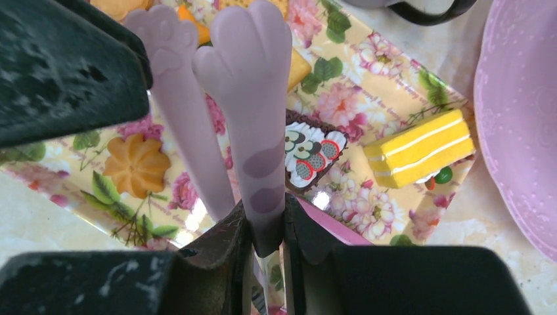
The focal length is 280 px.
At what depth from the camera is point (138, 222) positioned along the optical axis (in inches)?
7.66

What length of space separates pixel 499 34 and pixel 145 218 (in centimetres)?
29.0

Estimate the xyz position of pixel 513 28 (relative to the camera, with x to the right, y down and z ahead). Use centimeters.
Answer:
(17.9, -10.0, 21.4)

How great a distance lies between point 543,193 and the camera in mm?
220

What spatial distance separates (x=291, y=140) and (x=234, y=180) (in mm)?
62

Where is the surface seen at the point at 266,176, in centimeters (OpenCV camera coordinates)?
(-0.4, 0.6, 9.2)

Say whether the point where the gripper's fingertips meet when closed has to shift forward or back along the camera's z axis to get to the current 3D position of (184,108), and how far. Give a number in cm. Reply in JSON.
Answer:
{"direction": "back", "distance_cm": 2.9}

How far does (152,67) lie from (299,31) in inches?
5.20

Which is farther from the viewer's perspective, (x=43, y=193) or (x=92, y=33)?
(x=43, y=193)

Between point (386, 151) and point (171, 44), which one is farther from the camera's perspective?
point (386, 151)

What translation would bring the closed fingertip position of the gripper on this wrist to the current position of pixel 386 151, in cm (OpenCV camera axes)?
(7.4, -2.5, 3.6)

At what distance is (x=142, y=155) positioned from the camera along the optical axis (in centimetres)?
18.5

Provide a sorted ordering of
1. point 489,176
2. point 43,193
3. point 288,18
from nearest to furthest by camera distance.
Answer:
1. point 43,193
2. point 288,18
3. point 489,176

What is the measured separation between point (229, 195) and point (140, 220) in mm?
86

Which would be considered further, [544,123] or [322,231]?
[544,123]

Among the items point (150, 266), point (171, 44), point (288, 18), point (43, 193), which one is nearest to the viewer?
point (150, 266)

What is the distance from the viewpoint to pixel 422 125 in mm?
188

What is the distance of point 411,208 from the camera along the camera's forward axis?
216mm

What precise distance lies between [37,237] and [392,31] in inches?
11.64

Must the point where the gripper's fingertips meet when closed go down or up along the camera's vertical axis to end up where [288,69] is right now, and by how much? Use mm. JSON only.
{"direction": "up", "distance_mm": 44}

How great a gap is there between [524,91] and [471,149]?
81 mm

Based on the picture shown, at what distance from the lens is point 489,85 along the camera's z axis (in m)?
0.21

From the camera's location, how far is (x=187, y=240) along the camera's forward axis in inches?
7.78

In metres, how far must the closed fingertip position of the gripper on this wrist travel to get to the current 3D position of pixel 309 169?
0.03

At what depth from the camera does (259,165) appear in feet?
0.29

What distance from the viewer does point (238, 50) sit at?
0.216ft

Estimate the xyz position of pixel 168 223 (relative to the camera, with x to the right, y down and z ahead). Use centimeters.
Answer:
(-7.7, 4.4, 19.6)
